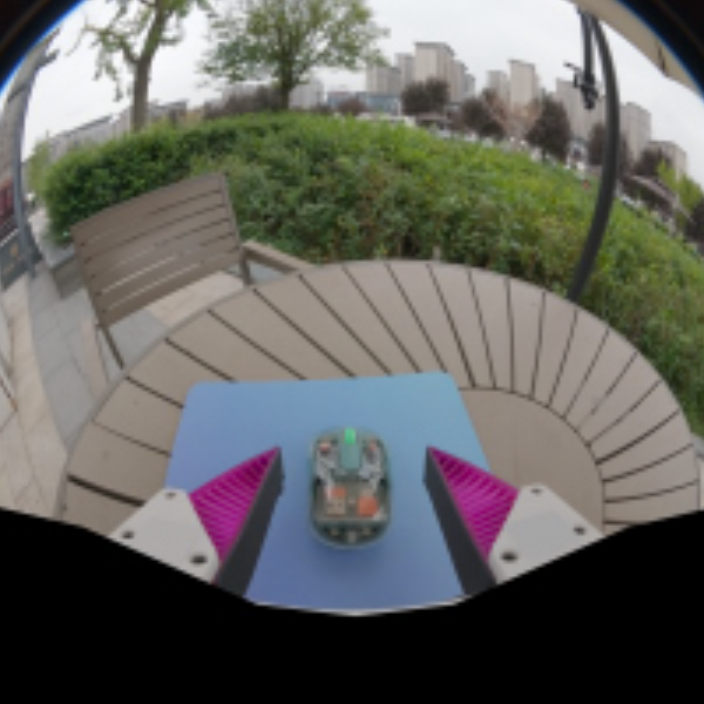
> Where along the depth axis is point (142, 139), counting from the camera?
Approx. 1871 mm.
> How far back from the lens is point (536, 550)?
Approx. 64 mm.
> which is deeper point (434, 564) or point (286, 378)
Point (286, 378).
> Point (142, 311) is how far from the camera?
Approx. 1647 mm.
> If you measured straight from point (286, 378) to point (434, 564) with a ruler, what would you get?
Approx. 216 mm.
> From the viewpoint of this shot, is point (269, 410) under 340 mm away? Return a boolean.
True
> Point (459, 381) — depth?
Approx. 307 mm.
